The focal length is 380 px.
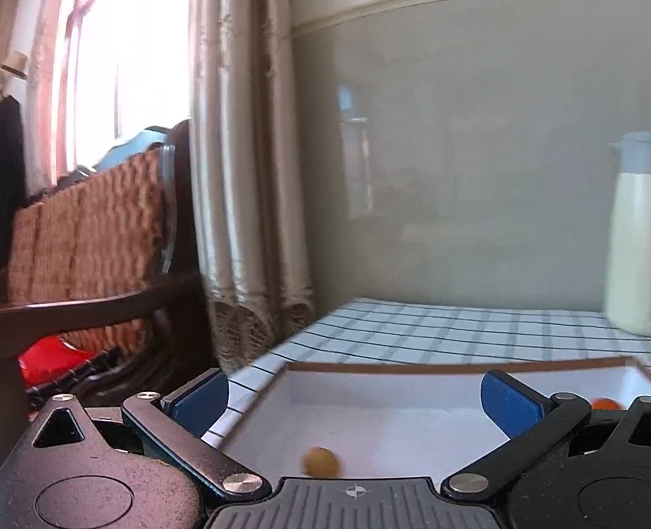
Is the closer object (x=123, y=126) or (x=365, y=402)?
(x=365, y=402)

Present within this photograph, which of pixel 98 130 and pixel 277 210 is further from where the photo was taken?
pixel 98 130

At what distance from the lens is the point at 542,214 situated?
0.538 metres

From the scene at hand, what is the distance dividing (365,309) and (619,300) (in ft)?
1.327

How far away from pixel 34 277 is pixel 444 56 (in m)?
1.601

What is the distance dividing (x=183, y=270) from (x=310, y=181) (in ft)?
1.036

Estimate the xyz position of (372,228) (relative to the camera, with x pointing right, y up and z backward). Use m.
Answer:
(0.084, 0.065, -0.697)

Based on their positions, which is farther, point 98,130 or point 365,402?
point 98,130

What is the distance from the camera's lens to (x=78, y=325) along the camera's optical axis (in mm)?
515

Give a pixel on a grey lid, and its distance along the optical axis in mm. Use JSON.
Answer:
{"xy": [650, 156], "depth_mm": 350}

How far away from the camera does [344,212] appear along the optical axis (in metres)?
0.720

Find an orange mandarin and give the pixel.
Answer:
(605, 404)

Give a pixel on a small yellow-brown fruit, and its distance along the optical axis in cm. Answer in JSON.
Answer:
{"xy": [321, 461], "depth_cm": 23.8}

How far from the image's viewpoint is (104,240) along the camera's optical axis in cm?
87.9

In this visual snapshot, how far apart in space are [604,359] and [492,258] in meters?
0.335

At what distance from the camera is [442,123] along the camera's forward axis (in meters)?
0.598

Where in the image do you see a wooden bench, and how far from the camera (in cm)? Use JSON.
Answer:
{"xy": [73, 284], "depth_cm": 97.9}

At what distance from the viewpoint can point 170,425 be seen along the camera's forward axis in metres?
0.081

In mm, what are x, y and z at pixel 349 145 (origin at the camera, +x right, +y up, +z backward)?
(43, 221, -691)

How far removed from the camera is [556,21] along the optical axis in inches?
17.97

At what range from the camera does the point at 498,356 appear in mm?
417
